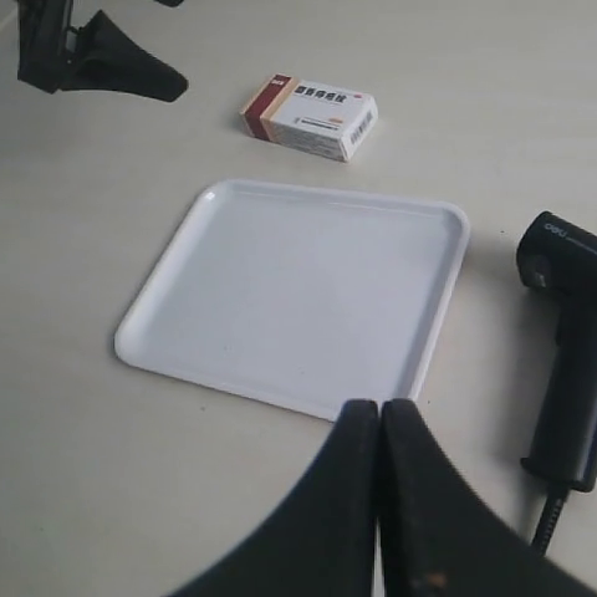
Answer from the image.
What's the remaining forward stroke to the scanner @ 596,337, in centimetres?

The scanner @ 596,337 is 22.6cm ahead.

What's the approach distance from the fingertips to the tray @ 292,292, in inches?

Close to 14.0in.

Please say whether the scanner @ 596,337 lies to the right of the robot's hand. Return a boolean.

True

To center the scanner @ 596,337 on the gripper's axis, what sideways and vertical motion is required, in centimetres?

Move 13.1cm right and 8.8cm down.

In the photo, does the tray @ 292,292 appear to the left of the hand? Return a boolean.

True

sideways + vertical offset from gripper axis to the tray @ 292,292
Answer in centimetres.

You'd move 6.5cm left and 11.1cm down.

